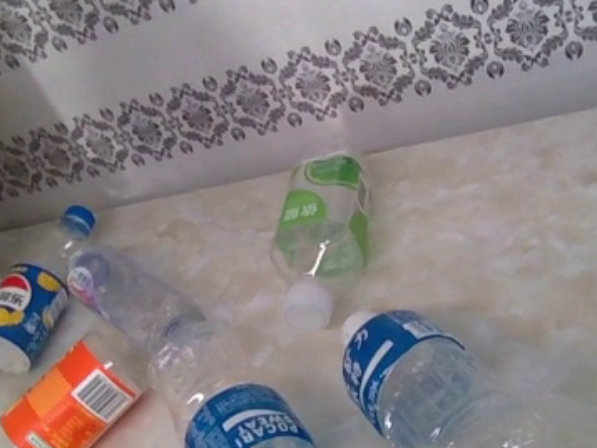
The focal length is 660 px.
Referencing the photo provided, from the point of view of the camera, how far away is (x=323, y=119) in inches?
23.61

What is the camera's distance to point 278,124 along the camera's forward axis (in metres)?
0.614

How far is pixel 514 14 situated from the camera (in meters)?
0.501

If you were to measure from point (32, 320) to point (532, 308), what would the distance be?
15.71 inches

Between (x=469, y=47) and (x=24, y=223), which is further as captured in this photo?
(x=24, y=223)

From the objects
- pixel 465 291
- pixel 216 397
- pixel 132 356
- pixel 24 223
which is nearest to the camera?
pixel 216 397

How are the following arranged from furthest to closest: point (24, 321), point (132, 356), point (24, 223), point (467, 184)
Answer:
point (24, 223)
point (24, 321)
point (467, 184)
point (132, 356)

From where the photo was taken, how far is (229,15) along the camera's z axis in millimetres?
553

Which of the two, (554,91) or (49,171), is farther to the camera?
(49,171)

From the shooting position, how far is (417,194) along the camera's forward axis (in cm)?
52.4

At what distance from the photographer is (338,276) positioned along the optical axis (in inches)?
18.39

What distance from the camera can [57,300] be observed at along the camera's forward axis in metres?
0.578

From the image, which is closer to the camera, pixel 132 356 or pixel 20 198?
pixel 132 356

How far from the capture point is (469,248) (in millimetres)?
457

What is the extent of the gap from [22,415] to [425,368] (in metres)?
0.275

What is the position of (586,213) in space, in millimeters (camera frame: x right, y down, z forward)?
(192, -7, 437)

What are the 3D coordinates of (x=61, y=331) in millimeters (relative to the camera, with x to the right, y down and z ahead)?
(-212, 97, 584)

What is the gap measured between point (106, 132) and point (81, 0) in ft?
0.445

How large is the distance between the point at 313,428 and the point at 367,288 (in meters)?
0.114

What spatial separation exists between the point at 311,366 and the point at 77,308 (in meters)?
0.268

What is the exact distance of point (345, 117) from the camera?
0.594 m

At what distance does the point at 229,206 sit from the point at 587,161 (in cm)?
31.4

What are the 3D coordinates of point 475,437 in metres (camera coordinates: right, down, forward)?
(0.076, 0.092, 0.275)
